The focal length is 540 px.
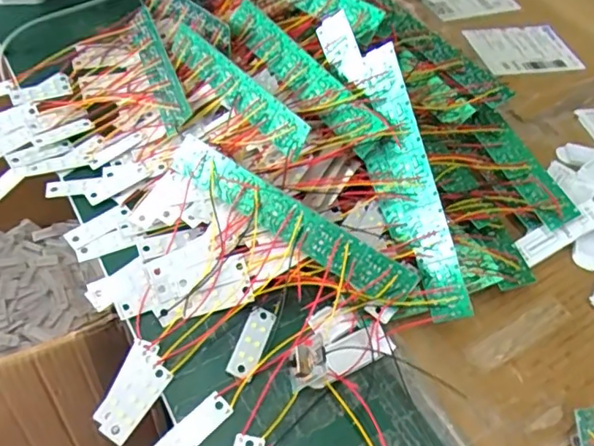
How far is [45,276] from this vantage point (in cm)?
112.4

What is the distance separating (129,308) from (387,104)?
206 millimetres

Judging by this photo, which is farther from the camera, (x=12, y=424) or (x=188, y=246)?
(x=12, y=424)

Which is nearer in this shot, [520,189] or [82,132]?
[520,189]

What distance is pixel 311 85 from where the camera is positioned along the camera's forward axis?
373 mm

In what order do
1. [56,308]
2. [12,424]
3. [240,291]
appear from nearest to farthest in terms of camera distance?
1. [240,291]
2. [12,424]
3. [56,308]

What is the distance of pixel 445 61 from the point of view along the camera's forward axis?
0.400 metres

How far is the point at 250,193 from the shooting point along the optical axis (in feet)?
1.143

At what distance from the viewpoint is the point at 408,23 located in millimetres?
419

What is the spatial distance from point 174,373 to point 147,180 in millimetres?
146

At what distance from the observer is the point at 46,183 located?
381 millimetres

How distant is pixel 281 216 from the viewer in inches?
13.70

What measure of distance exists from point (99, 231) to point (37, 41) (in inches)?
8.68

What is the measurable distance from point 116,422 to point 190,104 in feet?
0.744

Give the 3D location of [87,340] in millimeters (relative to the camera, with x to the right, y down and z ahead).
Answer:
(-219, 122, 569)

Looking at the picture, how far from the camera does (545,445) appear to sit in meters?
0.311

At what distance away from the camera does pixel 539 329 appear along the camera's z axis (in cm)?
35.3

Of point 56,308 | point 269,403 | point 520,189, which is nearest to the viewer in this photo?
point 269,403

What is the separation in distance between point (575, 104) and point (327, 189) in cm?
28.2

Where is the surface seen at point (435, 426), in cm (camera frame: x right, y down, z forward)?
(7.9, 11.7, 31.3)

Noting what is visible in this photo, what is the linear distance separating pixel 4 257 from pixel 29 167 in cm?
86.1

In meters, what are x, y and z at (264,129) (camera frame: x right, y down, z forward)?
(-0.022, -0.063, 0.365)

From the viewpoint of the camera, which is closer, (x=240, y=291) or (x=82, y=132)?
(x=240, y=291)
